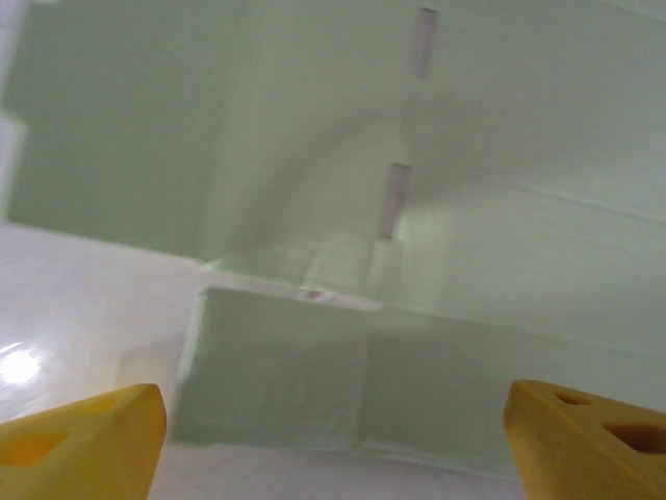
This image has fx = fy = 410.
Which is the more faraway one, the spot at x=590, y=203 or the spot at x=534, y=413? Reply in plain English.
Checking the spot at x=590, y=203 against the spot at x=534, y=413, the farther from the camera turns out to be the spot at x=590, y=203.
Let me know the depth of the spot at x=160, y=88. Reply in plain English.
The spot at x=160, y=88 is at a depth of 10.2 cm.
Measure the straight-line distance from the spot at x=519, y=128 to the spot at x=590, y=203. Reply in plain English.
A straight line from the spot at x=519, y=128 to the spot at x=590, y=203 would be 3.1 cm long.
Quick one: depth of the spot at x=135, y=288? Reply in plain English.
The camera's distance to the spot at x=135, y=288 comes out to 10.0 cm.
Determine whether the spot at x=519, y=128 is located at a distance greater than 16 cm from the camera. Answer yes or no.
no
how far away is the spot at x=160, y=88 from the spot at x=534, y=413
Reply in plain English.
The 3D distance between the spot at x=534, y=413 and the spot at x=160, y=88 comes to 11.4 cm.
